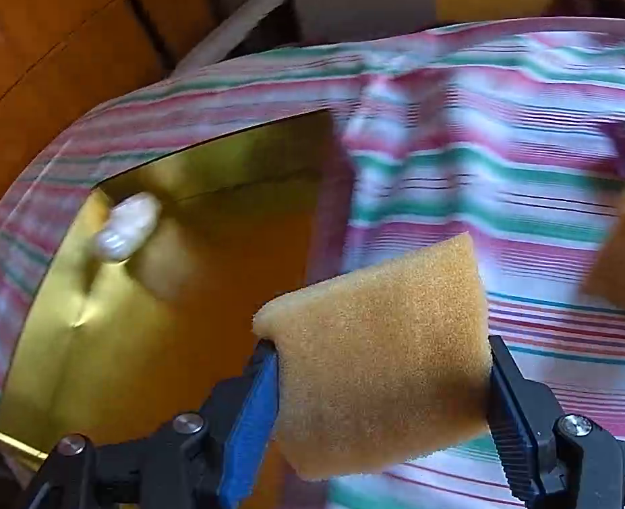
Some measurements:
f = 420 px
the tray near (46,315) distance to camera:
31 centimetres
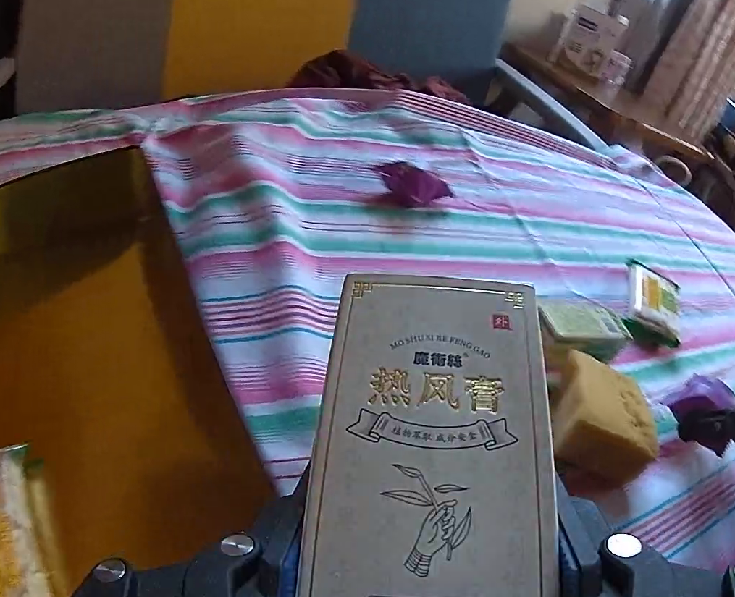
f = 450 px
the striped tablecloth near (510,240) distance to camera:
37 centimetres
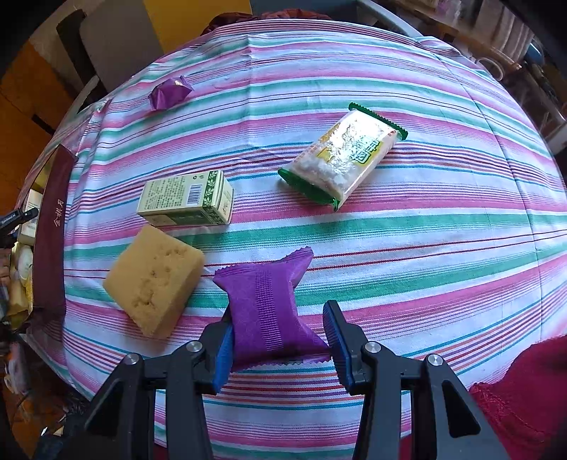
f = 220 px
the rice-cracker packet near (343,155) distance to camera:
14 centimetres
